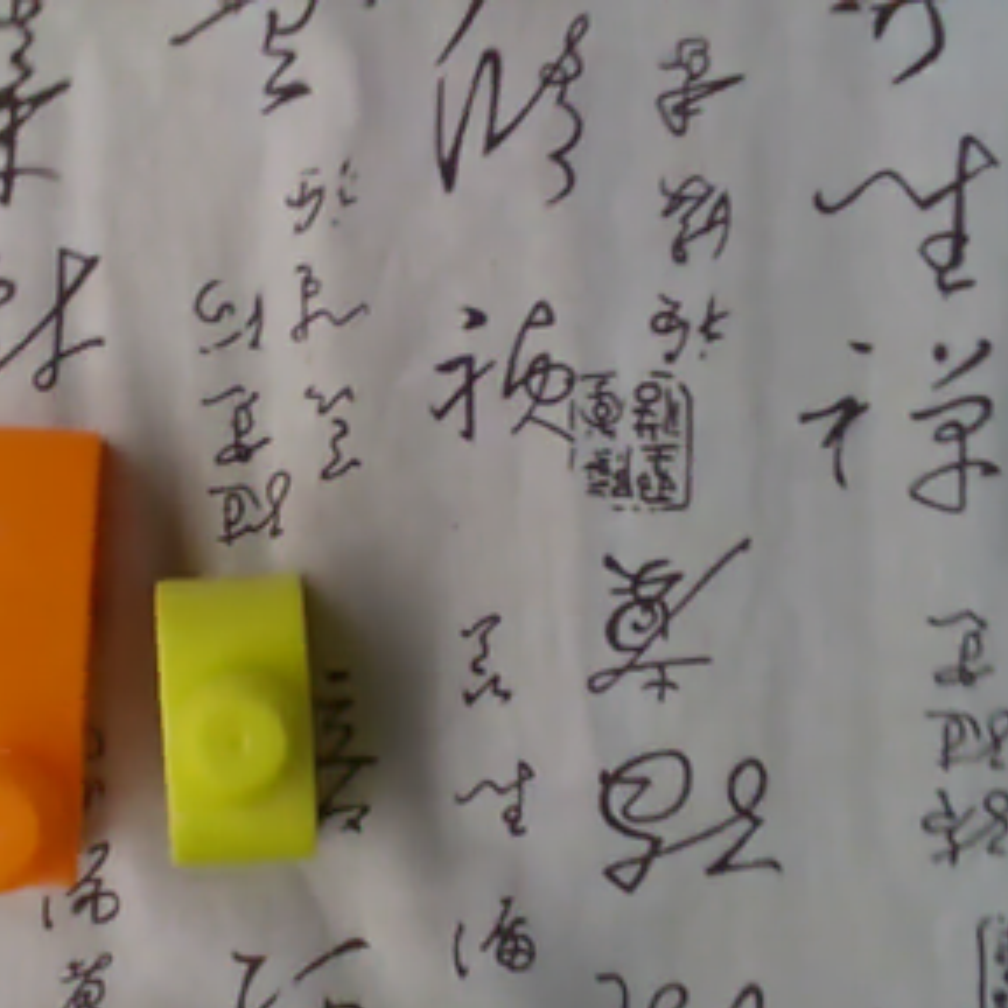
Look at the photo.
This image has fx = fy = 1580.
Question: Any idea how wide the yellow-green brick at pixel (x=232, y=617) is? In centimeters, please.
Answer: About 2.9 cm, judging by the image.

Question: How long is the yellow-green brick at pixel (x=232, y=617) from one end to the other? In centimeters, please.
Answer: close to 5.8 cm

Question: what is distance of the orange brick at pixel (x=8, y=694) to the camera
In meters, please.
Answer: Estimated at 0.313 m.

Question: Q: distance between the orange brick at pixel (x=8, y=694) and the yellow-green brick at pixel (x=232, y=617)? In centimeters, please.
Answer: I get 4.7 cm.

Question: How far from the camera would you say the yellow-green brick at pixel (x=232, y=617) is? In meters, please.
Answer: 0.321 m, roughly.

